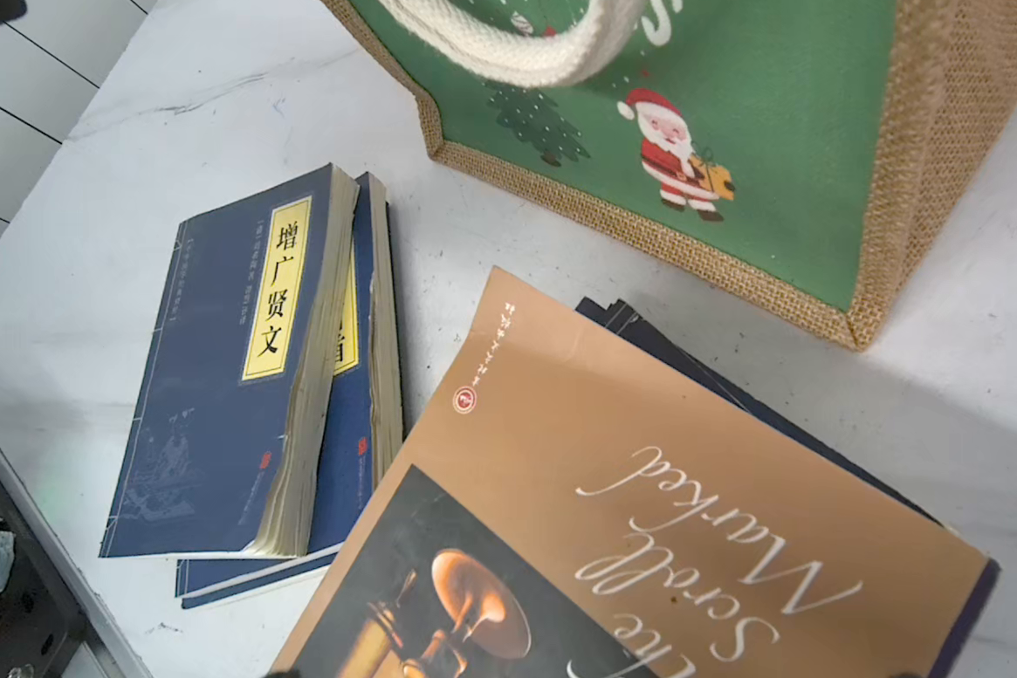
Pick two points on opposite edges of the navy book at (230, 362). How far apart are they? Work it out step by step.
Actual size ≈ 18.1 cm
Edge pixels: (202, 553), (256, 194)
Size in pixels = √((256 - 202)² + (553 - 194)²) = 363 px
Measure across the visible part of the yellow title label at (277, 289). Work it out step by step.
Actual size ≈ 9.0 cm
Edge pixels: (263, 377), (293, 202)
Size in pixels = √((293 - 263)² + (377 - 202)²) = 178 px
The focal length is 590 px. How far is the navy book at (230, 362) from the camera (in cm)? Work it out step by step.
Depth = focal length × actual size / size in pixels = 590 × 18.1 / 363 = 29.4 cm
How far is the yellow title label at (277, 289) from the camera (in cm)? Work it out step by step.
Depth = focal length × actual size / size in pixels = 590 × 9.0 / 178 = 29.8 cm
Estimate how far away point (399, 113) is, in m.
0.361
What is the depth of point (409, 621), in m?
0.171
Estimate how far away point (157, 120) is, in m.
0.465
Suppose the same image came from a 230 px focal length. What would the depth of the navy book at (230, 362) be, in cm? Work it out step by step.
Depth = focal length × actual size / size in pixels = 230 × 18.1 / 363 = 11.5 cm
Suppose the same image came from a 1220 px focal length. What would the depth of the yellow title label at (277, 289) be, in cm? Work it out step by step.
Depth = focal length × actual size / size in pixels = 1220 × 9.0 / 178 = 61.7 cm
